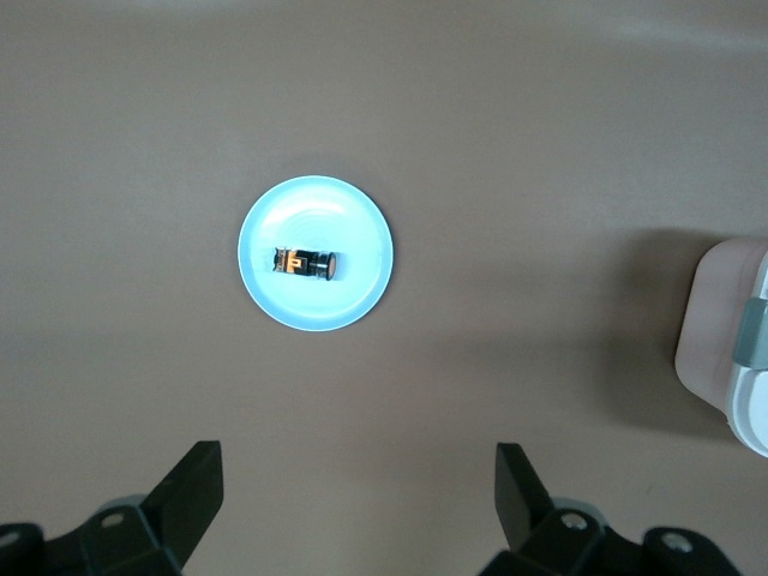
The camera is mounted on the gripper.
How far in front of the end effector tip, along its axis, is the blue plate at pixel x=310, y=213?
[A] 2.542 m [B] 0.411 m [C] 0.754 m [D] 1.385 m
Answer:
B
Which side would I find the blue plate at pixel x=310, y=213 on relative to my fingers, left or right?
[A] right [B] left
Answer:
B
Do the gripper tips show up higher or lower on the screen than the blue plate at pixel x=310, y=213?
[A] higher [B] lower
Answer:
B
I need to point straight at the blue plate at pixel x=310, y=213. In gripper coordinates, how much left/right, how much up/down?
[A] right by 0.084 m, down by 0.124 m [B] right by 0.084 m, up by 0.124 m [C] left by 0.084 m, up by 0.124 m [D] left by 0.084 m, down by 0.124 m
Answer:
C
